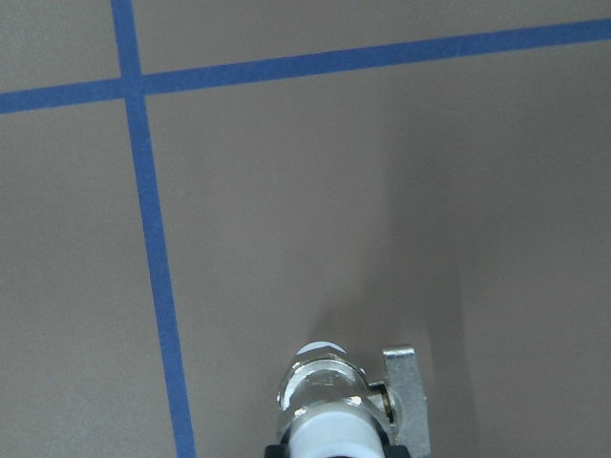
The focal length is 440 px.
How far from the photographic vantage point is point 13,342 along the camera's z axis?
230 mm

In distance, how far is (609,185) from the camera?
22.7cm

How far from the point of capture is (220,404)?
0.770 ft

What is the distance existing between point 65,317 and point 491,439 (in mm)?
235

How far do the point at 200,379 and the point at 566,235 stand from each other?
0.205 m

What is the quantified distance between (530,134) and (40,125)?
245mm

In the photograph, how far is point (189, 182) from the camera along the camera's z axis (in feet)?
0.732

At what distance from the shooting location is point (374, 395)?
0.178 m

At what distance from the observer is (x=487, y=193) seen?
0.742 ft

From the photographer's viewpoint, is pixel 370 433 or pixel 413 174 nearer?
pixel 370 433

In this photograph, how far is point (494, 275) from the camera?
9.06 inches

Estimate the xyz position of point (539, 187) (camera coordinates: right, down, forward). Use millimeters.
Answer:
(120, -22, 226)

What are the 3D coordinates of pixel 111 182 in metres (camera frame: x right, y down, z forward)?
(-0.098, -0.024, 0.223)

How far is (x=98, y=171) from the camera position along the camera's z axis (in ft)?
0.729

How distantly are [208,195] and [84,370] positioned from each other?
113 millimetres

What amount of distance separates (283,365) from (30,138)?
0.172 m

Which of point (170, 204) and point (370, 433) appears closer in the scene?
point (370, 433)

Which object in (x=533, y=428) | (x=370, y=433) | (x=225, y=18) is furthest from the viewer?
(x=533, y=428)

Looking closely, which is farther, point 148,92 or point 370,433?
point 148,92

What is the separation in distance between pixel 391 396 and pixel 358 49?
16.2cm

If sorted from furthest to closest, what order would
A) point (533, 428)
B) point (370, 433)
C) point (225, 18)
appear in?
point (533, 428), point (225, 18), point (370, 433)

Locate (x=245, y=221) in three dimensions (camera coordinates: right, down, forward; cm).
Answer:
(-3.0, -0.5, 22.6)

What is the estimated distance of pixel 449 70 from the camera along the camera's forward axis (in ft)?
0.721
